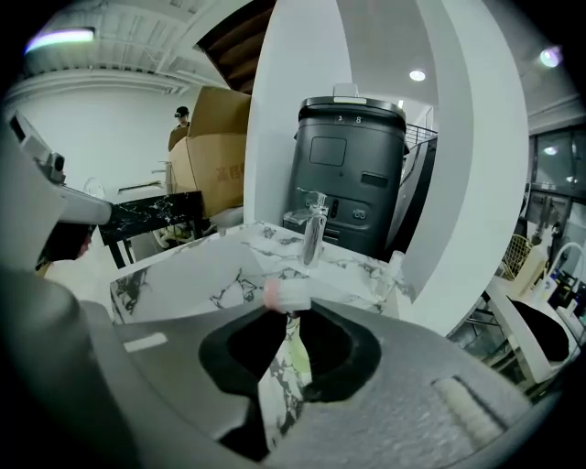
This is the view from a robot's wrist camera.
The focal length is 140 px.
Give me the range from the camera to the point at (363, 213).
Around 56.0 cm
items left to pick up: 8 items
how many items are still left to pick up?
8 items
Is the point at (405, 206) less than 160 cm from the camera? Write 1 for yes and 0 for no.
1
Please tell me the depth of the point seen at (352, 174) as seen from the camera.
Around 52.6 cm
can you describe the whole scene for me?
a wrist or gripper camera looks out over a white marble-patterned surface with a faucet-like fixture on it, and a small pink and white object sits near the gripper's jaws. behind that is a large dark grey machine or container between white walls, with an open cardboard box and a person in a dark cap off to the left. the room has white walls, a white ceiling and a few lights.
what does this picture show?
a fisheye view from a gripper facing a marble-patterned surface, with a large dark grey unit behind it and a cardboard box to the left.
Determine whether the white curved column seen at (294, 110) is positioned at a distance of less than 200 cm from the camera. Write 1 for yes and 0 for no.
1
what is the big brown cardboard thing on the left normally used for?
packing, storing or shipping things
